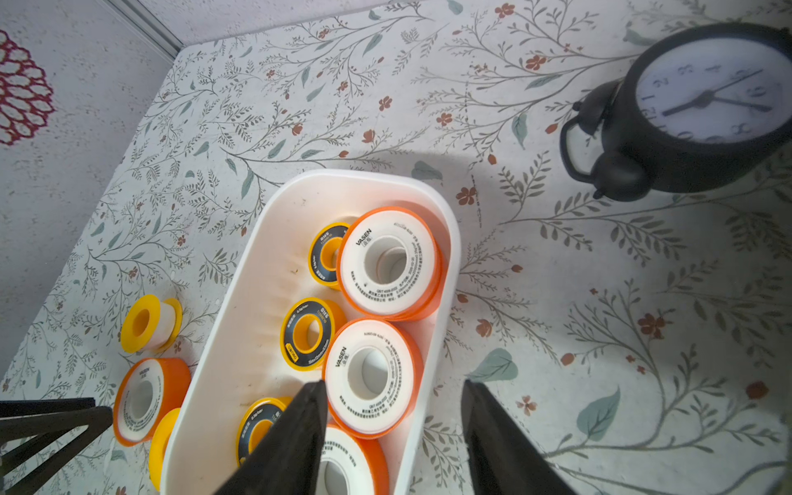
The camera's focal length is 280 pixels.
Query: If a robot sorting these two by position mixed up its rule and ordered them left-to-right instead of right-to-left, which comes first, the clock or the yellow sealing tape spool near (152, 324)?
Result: the yellow sealing tape spool
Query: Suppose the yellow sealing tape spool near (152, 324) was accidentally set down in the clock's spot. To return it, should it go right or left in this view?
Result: left
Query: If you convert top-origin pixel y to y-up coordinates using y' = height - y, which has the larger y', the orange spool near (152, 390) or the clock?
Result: the clock
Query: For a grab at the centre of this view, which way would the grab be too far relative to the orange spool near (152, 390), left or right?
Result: right
